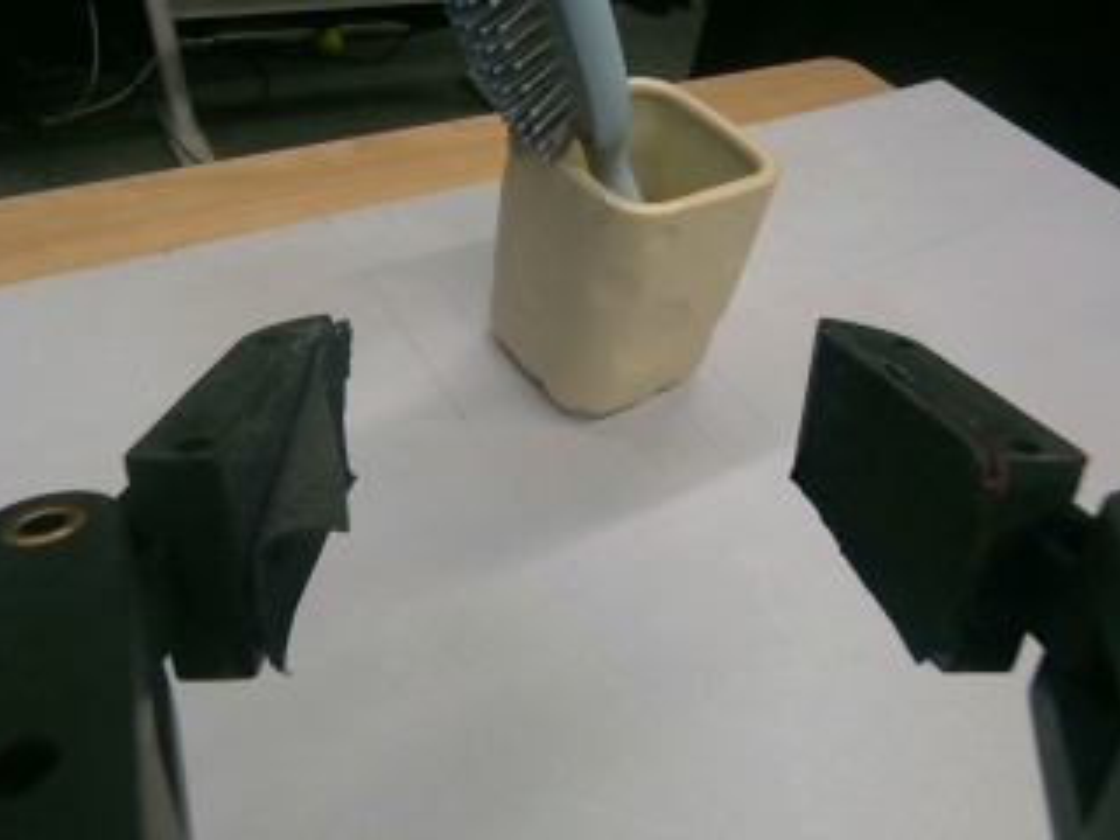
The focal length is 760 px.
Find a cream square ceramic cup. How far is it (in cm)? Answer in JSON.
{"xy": [614, 267], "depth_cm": 26.1}
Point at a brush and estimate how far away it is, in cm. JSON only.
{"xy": [544, 50], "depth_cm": 22.1}
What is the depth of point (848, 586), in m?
0.290
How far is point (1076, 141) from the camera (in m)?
0.733
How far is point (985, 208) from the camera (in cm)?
49.8
